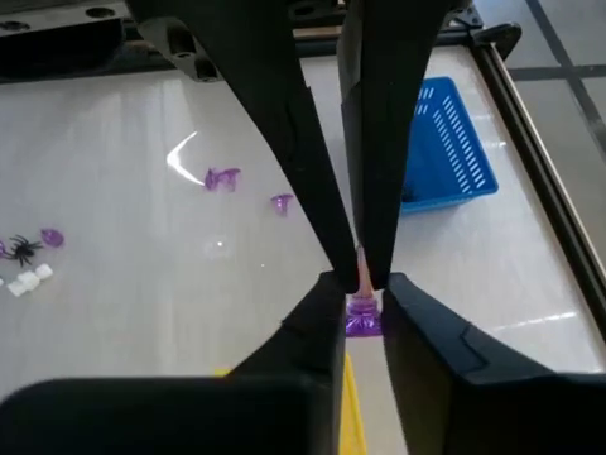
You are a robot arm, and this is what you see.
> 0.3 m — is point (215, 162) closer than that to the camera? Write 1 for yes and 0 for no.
0
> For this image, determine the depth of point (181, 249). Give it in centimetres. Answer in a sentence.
Point (181, 249) has a depth from the camera of 42.2 cm.
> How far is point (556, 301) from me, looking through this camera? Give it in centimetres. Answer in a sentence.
In camera coordinates, point (556, 301) has a depth of 42.4 cm.
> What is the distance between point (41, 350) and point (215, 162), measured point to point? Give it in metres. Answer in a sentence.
The actual distance between point (41, 350) and point (215, 162) is close to 0.241 m.
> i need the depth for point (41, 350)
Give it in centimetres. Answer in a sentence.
In camera coordinates, point (41, 350) has a depth of 37.8 cm.
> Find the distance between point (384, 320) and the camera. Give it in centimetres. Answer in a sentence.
Measured from the camera, point (384, 320) is 10.0 cm away.
